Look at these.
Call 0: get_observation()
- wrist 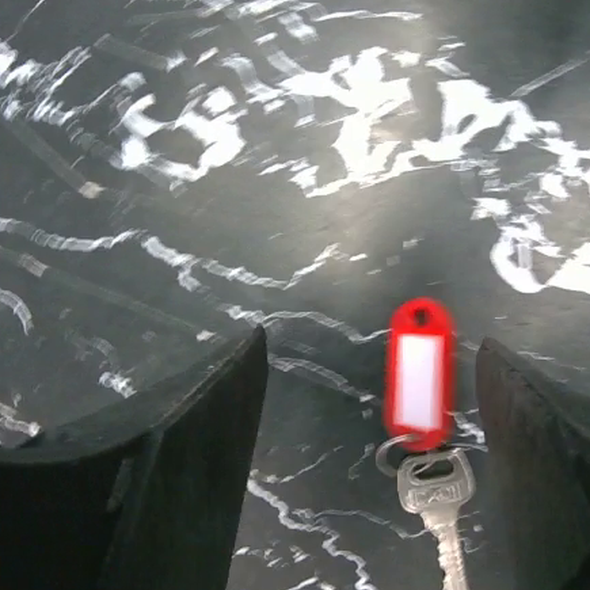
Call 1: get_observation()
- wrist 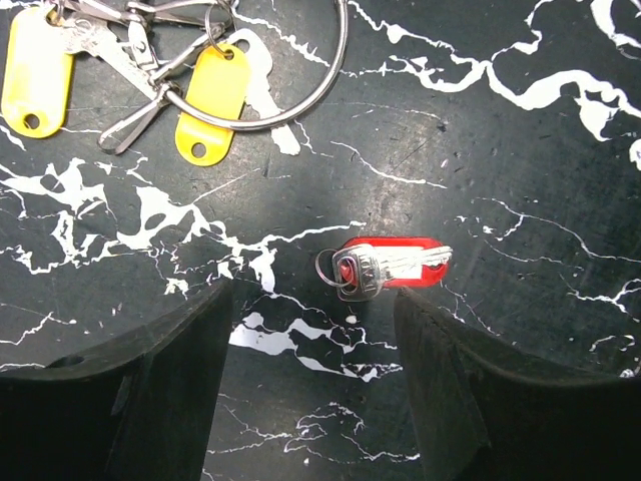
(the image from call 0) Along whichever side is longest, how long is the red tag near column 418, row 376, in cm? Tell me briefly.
I'd say 5.1 centimetres.
